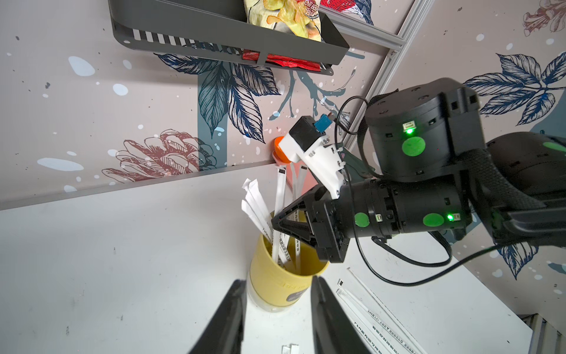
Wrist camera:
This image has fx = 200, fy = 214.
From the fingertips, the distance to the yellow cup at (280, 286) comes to 23.0 centimeters.
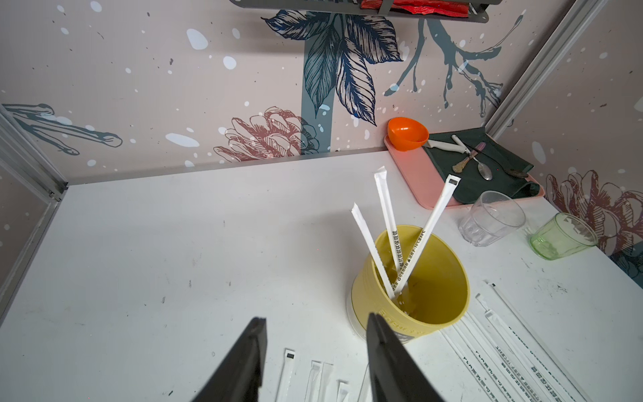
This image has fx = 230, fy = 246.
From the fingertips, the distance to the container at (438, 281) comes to 27.5 centimeters.
